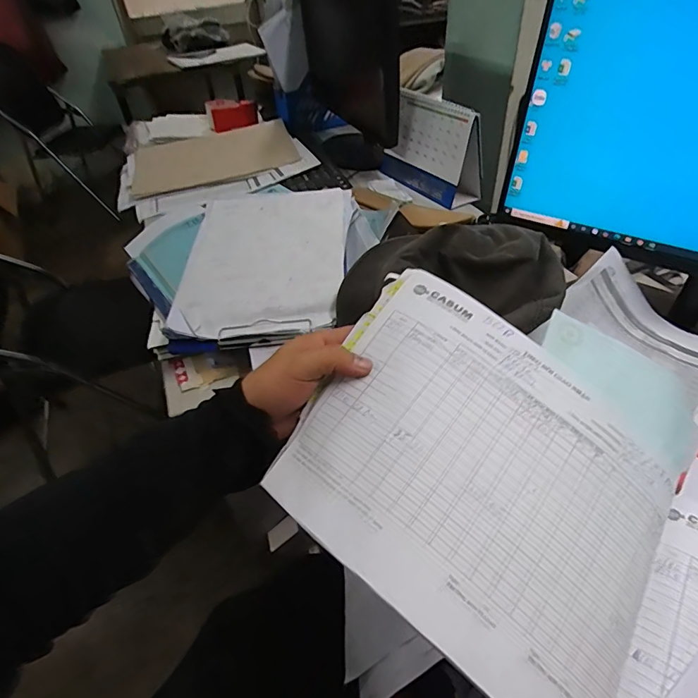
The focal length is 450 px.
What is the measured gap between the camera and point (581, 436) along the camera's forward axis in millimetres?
313

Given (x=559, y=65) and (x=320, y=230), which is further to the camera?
(x=320, y=230)

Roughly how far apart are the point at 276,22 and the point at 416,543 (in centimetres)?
115.5

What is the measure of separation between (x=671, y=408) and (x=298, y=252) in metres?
0.45

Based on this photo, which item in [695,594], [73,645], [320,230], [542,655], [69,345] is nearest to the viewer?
[542,655]

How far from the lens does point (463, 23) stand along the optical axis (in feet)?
3.73

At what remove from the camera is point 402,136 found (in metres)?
0.88

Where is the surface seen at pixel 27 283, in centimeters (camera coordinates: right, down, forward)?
(-86.4, -17.7, 120.0)

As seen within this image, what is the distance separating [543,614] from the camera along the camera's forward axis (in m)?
0.27

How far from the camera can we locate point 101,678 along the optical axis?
0.99 m

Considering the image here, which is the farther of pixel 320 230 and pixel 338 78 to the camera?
pixel 338 78

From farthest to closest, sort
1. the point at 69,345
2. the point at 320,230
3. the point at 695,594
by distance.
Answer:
1. the point at 69,345
2. the point at 320,230
3. the point at 695,594

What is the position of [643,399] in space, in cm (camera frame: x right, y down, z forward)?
(22.0, 3.8, 33.3)

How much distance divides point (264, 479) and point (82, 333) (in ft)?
4.03

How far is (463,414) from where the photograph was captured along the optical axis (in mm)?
309

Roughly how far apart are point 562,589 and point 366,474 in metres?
0.14

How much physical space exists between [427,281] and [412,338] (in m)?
0.06

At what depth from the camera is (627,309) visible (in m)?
0.52

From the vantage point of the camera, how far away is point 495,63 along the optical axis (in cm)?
112.0

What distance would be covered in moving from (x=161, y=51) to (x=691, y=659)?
2638 mm

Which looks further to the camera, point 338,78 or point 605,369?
point 338,78

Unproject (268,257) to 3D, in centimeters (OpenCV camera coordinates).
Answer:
(-10.7, -12.2, 59.4)

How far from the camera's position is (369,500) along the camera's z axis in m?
0.28
